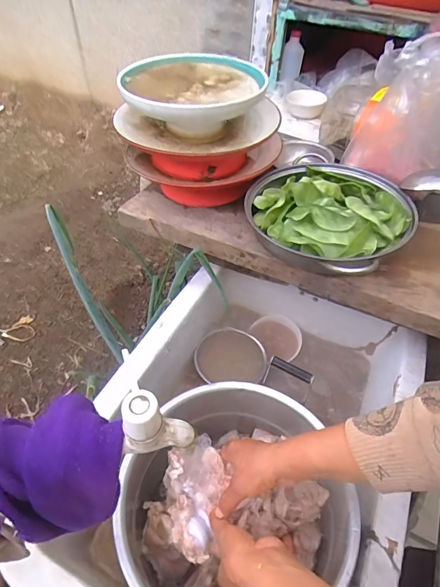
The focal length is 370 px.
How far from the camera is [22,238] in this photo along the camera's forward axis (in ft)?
5.275

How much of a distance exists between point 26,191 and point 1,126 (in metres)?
0.705

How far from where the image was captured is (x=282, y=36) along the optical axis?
1.060 m

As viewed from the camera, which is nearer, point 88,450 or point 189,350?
point 88,450

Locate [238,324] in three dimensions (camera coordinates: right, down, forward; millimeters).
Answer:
(38, 64, 758)

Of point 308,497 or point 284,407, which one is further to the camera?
point 284,407

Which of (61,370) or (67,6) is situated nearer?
(61,370)

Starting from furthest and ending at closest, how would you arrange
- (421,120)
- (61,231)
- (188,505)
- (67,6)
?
1. (67,6)
2. (61,231)
3. (421,120)
4. (188,505)

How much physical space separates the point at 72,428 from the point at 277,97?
110.4 centimetres

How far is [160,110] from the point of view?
55.8 centimetres

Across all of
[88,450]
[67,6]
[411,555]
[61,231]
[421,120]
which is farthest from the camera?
[67,6]

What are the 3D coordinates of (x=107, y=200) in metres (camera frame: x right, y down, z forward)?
(-0.570, -0.470, 1.882)

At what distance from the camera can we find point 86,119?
7.300ft

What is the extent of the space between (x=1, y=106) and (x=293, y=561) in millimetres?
2778

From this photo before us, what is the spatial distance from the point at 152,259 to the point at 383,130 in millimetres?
1191

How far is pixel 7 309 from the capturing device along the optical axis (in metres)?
1.450

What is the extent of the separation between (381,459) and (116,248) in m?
1.558

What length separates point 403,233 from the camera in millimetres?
566

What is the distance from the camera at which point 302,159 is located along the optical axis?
71.0 centimetres

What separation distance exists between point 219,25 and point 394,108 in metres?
1.386

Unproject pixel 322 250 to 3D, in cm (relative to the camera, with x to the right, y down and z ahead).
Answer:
(15.5, -6.5, 56.4)

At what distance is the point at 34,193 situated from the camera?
1899mm

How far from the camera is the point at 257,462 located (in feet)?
1.355
